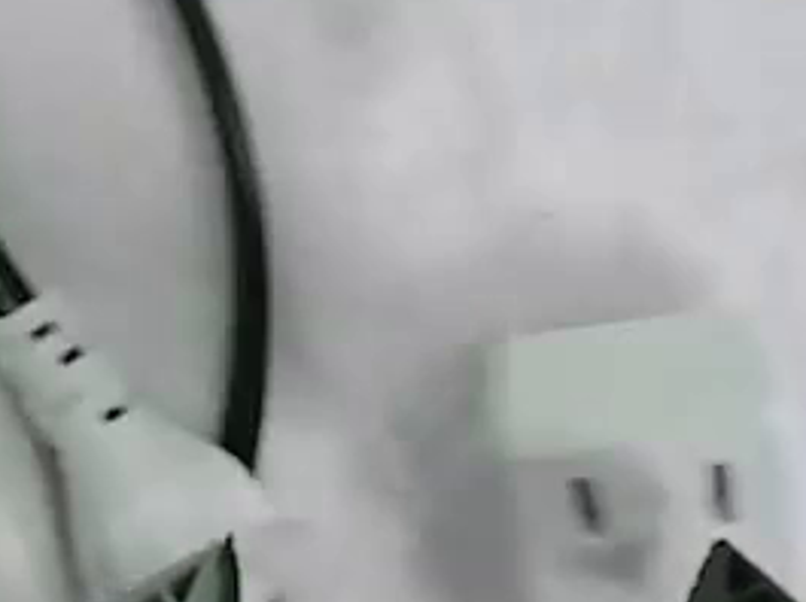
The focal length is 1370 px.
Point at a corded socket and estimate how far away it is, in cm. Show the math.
Position in the image: (637, 433)
Endpoints: (522, 578), (788, 533)
Apparent span = √((788 − 522)² + (578 − 533)²) = 270 px
Physical span ≈ 2.9 cm
Depth = focal length × physical span / apparent span = 1370 × 2.9 / 270 = 14.7 cm
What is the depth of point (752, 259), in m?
0.146
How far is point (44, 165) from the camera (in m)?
0.144
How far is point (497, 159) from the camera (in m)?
0.143
